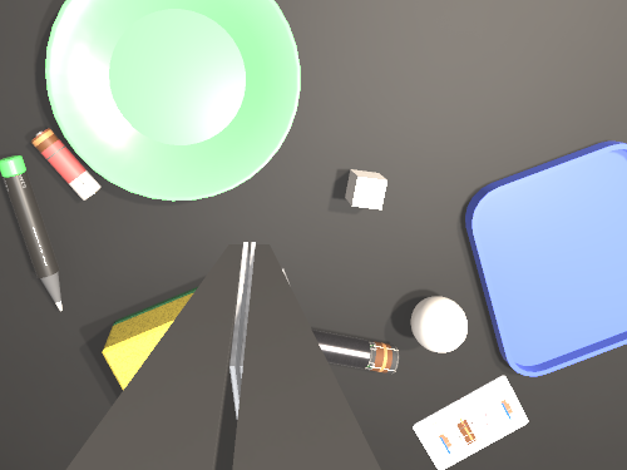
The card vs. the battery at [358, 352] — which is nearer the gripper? battery
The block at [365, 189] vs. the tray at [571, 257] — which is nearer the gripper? block
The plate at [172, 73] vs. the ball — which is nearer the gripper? plate
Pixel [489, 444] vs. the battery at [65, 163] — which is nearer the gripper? battery at [65, 163]
